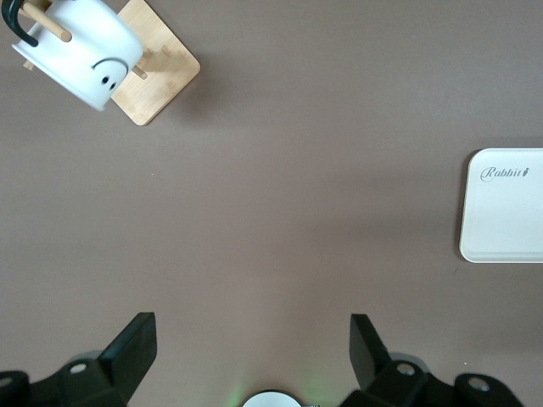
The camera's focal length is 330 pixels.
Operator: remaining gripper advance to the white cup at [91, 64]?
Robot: 180 mm
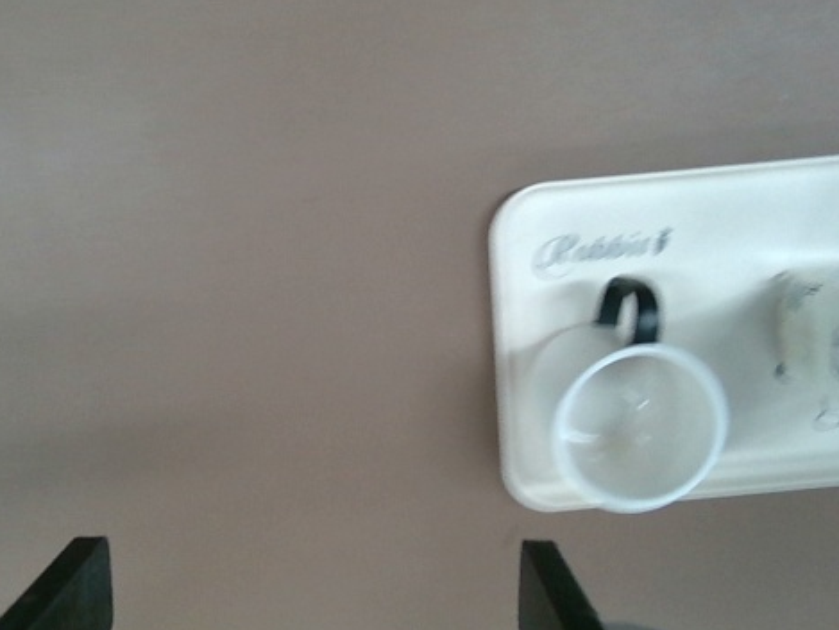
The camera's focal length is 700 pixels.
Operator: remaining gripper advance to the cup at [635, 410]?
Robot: 302 mm
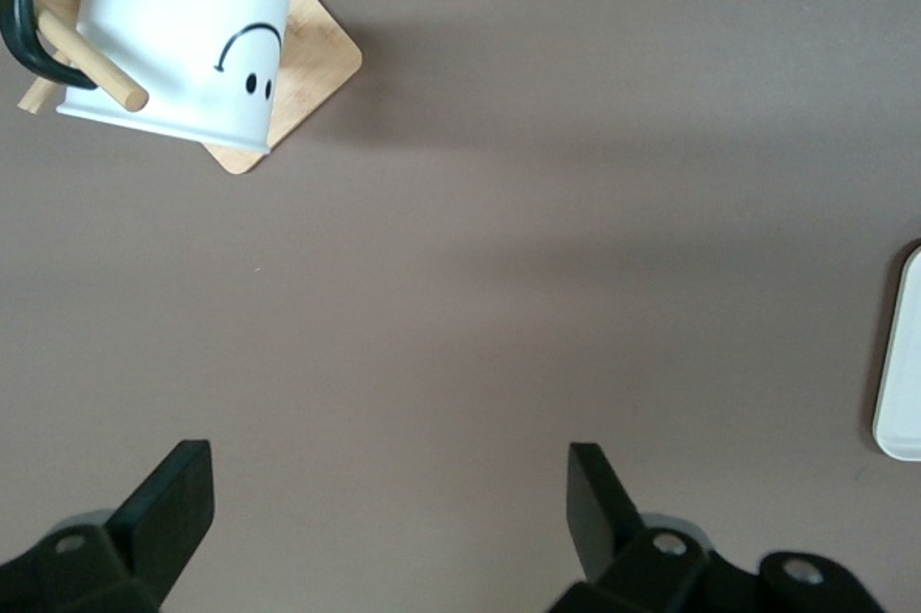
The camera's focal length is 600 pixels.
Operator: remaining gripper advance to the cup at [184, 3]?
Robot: 105 mm
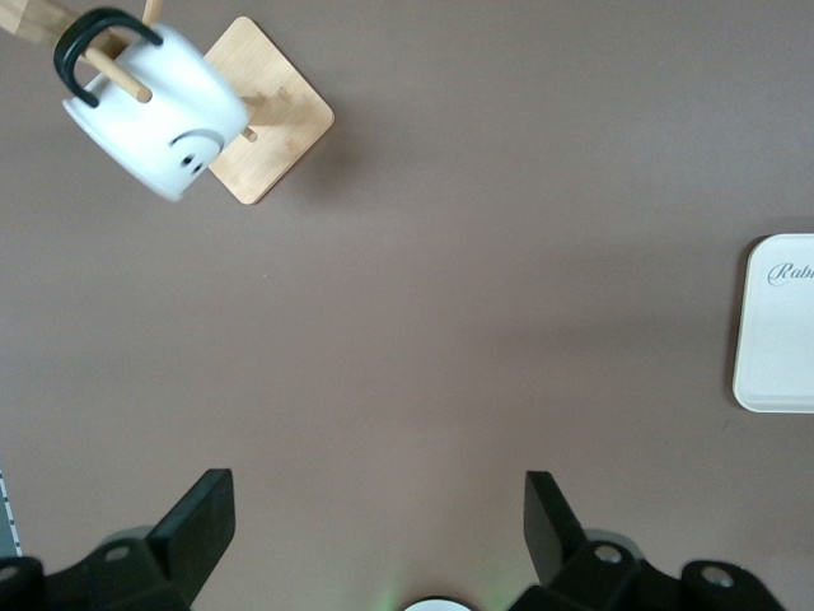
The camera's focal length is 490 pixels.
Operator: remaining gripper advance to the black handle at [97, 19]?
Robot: 151 mm
